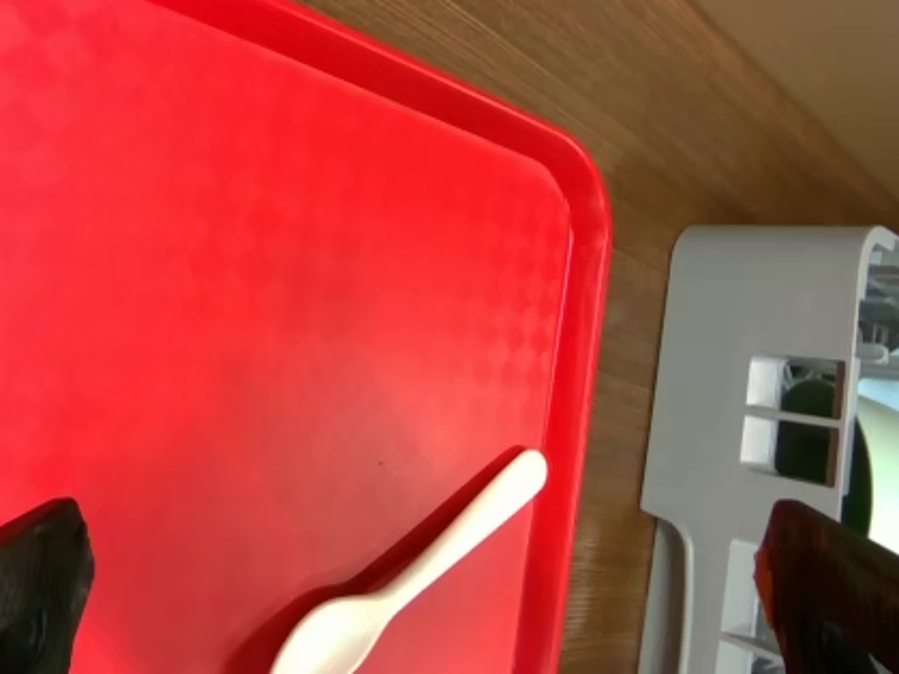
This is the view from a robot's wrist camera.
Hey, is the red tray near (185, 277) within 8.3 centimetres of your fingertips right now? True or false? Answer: false
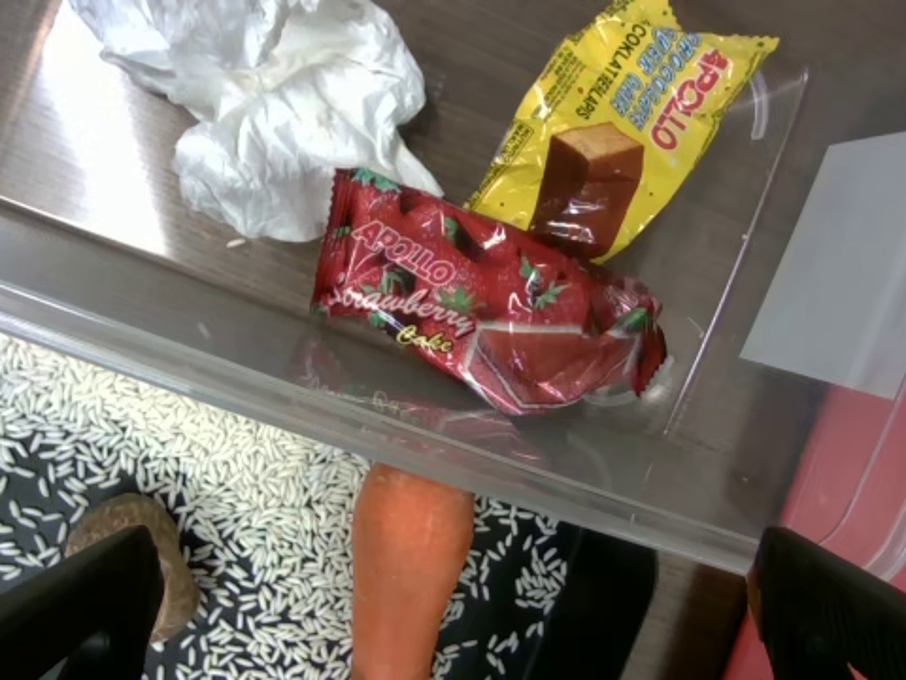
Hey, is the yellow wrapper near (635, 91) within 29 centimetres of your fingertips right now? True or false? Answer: true
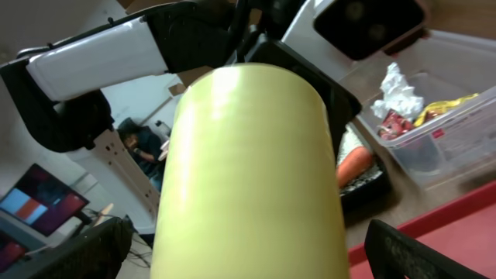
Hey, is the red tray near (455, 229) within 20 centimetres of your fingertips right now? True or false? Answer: false
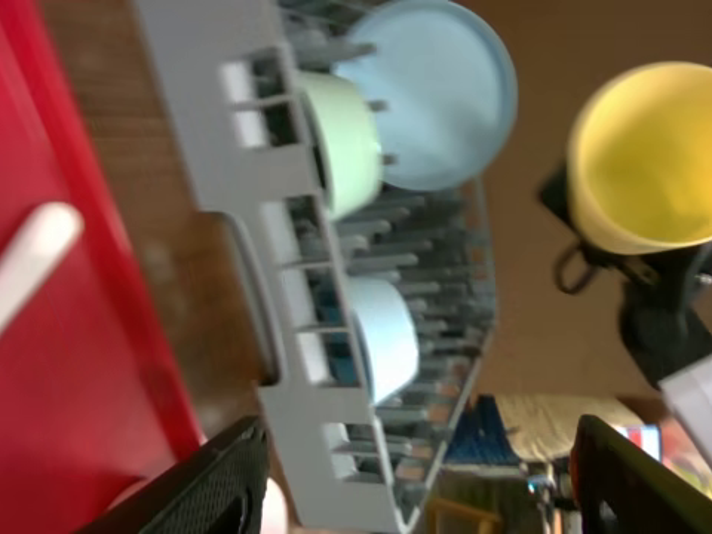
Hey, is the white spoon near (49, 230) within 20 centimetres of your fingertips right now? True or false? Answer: false
